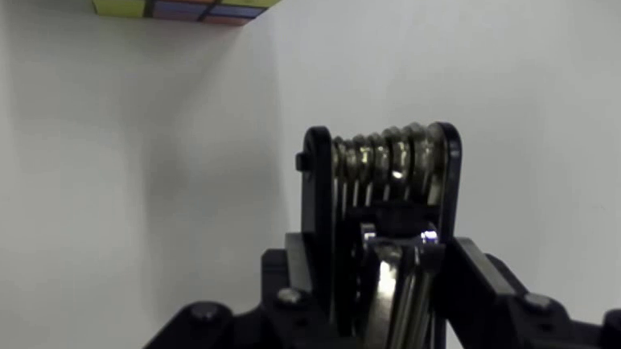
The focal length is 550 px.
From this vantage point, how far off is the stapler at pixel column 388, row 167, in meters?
0.164 meters.
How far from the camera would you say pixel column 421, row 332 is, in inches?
6.2 inches.
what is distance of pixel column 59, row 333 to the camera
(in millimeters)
195 millimeters.
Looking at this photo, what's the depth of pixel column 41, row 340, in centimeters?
19.3 centimeters.
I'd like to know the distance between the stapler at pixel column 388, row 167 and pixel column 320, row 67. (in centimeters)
6.9 centimeters.
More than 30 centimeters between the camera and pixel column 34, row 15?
No.
